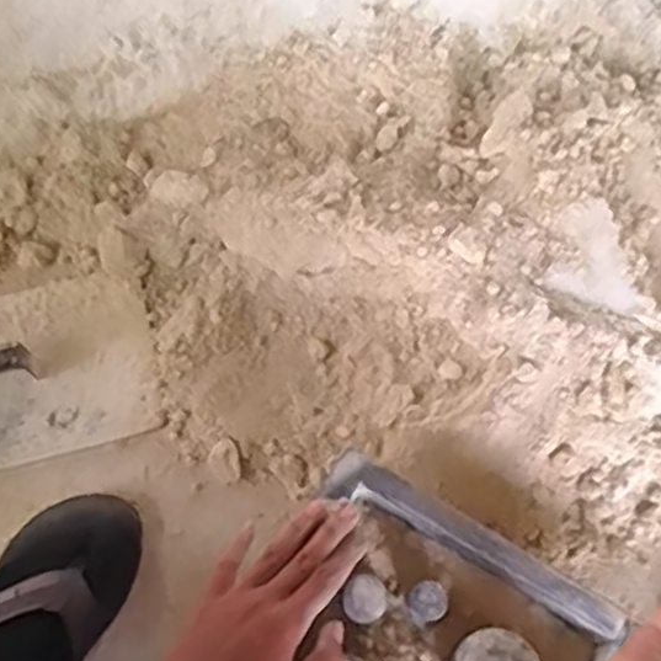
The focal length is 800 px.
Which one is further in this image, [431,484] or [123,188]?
[123,188]

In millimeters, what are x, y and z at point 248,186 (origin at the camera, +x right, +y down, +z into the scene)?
(-76, -132, 733)

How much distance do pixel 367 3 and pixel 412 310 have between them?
0.309 metres

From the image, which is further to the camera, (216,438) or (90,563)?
(216,438)

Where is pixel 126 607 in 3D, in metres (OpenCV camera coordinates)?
(-0.171, 0.232, 0.665)

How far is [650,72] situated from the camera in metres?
0.854

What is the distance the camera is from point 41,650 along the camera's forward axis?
1.912 feet

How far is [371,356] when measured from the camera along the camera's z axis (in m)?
0.698

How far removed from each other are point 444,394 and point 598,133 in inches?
11.66

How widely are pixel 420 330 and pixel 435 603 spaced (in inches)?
9.38

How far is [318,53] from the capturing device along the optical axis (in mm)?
761

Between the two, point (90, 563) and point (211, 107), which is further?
point (211, 107)

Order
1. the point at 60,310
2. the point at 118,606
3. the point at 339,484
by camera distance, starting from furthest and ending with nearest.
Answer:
the point at 60,310 > the point at 118,606 > the point at 339,484

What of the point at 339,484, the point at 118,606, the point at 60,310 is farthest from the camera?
the point at 60,310

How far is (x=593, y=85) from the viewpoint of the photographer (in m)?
0.780

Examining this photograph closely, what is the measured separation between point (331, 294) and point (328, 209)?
0.077m

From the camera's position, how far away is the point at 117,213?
2.451 feet

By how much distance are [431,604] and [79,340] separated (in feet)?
1.302

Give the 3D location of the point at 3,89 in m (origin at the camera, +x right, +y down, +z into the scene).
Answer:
(-0.318, -0.234, 0.770)

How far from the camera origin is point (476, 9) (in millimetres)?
791

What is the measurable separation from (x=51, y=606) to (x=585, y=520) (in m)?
0.425

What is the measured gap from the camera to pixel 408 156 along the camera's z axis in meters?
0.758

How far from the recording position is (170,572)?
669mm
